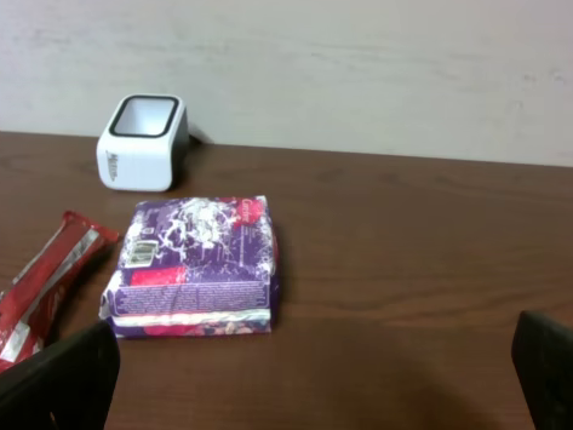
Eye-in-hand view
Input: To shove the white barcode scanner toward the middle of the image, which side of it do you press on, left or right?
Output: left
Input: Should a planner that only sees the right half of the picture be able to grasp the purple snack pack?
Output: no
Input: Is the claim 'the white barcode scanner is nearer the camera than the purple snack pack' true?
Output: no
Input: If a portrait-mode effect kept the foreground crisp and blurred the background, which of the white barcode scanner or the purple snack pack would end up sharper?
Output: the purple snack pack
